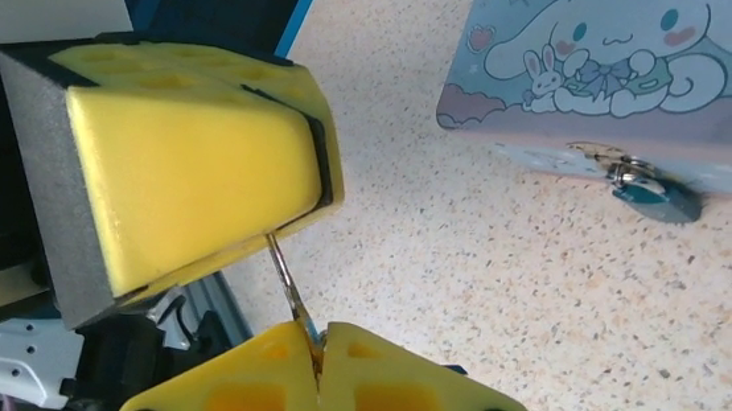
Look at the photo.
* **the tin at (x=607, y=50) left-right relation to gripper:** right
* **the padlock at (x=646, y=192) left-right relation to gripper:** right
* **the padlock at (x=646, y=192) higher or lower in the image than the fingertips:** higher
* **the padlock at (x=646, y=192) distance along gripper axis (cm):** 11.5
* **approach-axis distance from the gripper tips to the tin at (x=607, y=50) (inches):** 5.0
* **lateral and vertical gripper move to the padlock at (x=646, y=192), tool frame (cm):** 13.6 to the right / 3.3 down
